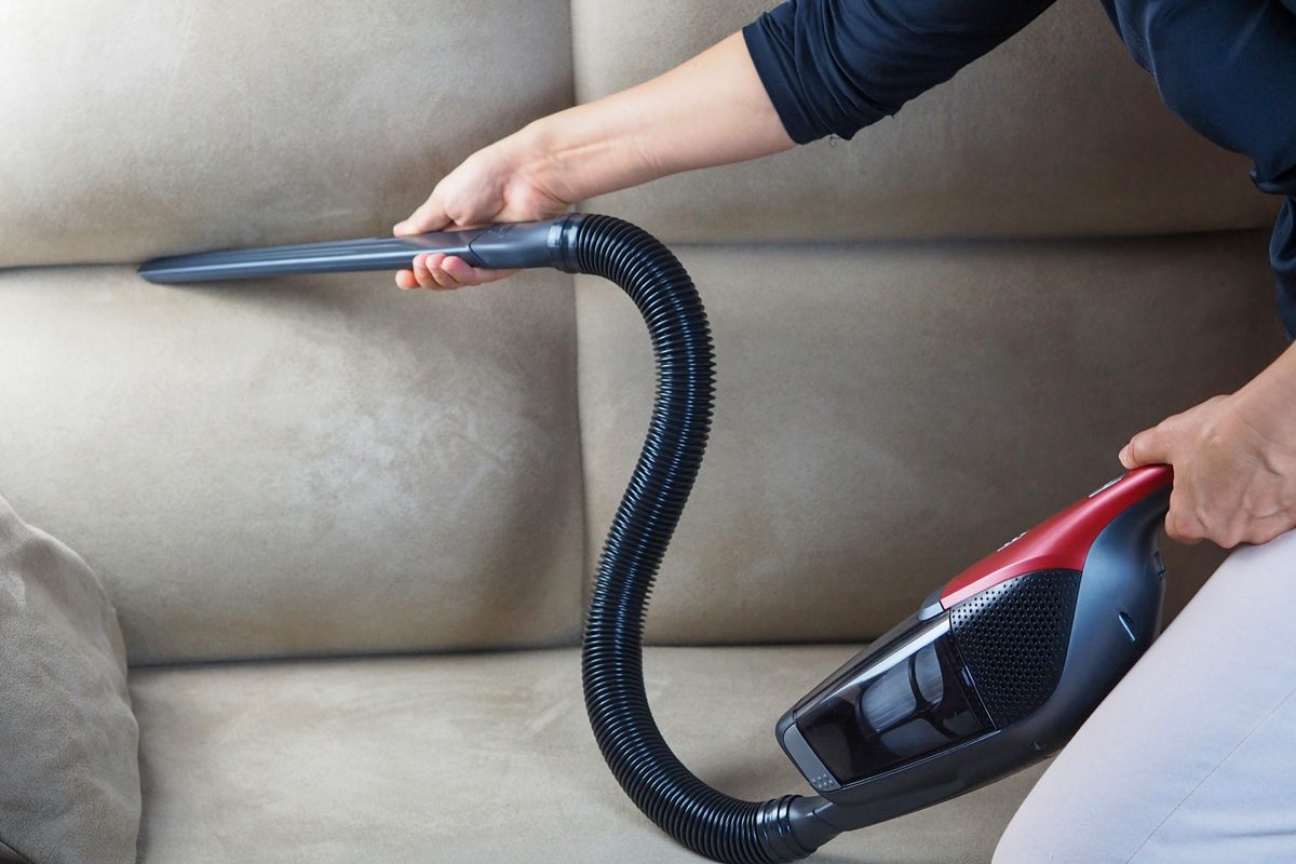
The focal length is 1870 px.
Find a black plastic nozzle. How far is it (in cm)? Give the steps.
Pixel: (381, 253)
Edges: (140, 272), (571, 238)
Size in the image = √((571 - 140)² + (272 - 238)²) = 432 px
True size ≈ 30.3 cm
Distance = focal length × true size / size in the image = 1870 × 30.3 / 432 = 131.2 cm
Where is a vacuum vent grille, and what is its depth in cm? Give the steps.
Pixel: (1017, 640)
Edges: (990, 718), (1042, 570)
Size in the image = √((1042 - 990)² + (718 - 570)²) = 157 px
True size ≈ 9.0 cm
Distance = focal length × true size / size in the image = 1870 × 9.0 / 157 = 107.2 cm
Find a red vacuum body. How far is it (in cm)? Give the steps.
Pixel: (990, 663)
Edges: (815, 811), (1169, 488)
Size in the image = √((1169 - 815)² + (811 - 488)²) = 479 px
True size ≈ 27.9 cm
Distance = focal length × true size / size in the image = 1870 × 27.9 / 479 = 108.9 cm
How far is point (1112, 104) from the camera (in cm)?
134.5
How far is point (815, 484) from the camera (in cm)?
142.7
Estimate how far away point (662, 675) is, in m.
1.42
